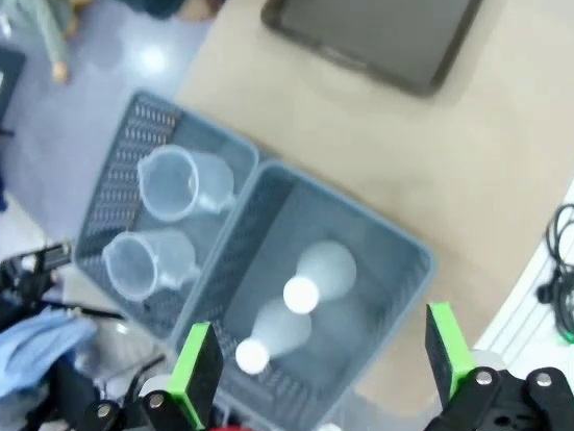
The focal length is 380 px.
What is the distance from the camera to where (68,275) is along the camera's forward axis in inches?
77.33

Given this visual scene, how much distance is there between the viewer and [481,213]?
0.464m

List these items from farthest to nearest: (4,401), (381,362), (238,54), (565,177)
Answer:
(4,401) > (238,54) > (381,362) > (565,177)

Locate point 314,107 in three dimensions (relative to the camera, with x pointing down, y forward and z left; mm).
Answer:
(-155, 528, -39)

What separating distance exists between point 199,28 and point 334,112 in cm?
139.7

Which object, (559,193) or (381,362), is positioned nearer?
(559,193)

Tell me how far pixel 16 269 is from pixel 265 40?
94.9 cm

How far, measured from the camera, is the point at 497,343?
1.914 ft

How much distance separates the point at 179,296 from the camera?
59.4 centimetres

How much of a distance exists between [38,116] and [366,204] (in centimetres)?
237.7

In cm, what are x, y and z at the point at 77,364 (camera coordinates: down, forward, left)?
(95.7, 203.7, 134.3)

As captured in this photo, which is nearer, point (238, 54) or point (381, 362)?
point (381, 362)

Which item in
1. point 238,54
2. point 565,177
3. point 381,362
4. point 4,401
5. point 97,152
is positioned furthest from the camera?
point 97,152

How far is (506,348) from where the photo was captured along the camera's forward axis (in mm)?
577

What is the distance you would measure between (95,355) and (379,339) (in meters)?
2.142

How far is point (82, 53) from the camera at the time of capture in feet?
6.110

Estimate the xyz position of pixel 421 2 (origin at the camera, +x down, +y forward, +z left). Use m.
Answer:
(-0.308, 0.463, -0.194)

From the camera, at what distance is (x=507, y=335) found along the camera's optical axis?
0.576 metres

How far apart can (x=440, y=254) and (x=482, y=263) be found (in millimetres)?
63

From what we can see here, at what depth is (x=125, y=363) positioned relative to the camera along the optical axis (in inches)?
75.11

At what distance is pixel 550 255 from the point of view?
0.530m

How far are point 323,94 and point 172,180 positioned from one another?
260 mm
